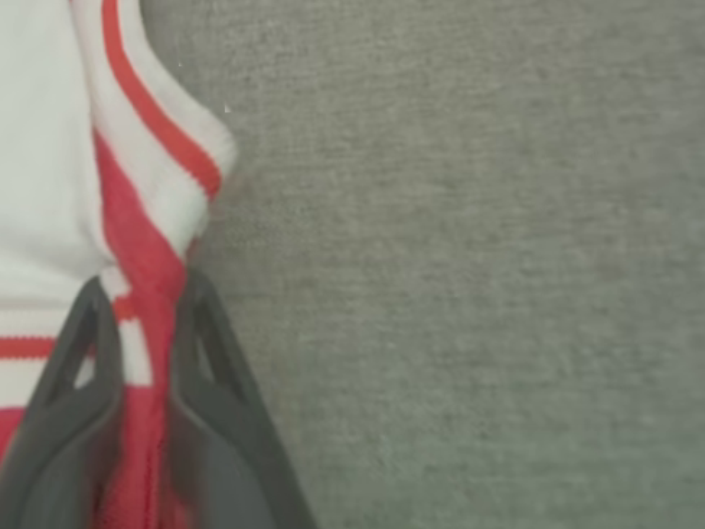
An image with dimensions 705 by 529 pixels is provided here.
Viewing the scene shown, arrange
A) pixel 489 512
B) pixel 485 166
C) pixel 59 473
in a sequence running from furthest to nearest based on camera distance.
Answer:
1. pixel 485 166
2. pixel 489 512
3. pixel 59 473

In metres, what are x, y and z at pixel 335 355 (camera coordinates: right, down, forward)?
(-0.003, 0.014, 0.112)

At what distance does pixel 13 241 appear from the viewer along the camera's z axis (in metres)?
0.11

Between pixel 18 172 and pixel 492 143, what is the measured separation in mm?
80

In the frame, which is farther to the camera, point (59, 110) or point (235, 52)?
point (235, 52)

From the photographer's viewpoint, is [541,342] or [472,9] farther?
[472,9]

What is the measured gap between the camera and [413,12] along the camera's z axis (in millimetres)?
145

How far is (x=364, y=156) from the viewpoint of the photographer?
0.13 metres

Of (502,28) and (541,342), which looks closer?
(541,342)

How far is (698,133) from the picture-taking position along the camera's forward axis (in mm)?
131

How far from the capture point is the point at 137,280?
97 mm

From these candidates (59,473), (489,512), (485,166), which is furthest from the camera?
(485,166)

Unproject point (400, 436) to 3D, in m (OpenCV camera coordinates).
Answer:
(0.006, 0.024, 0.107)

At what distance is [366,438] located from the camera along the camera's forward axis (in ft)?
0.35

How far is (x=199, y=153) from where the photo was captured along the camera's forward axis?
0.12 meters

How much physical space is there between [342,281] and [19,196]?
0.06 metres

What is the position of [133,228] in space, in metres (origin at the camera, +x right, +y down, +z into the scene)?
(-0.032, -0.005, 0.104)

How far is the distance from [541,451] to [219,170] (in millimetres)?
60

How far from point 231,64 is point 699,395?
0.09 m

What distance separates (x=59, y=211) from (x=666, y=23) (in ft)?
0.36

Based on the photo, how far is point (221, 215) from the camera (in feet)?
0.40

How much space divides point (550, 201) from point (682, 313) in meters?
0.02

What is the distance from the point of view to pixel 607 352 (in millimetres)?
114
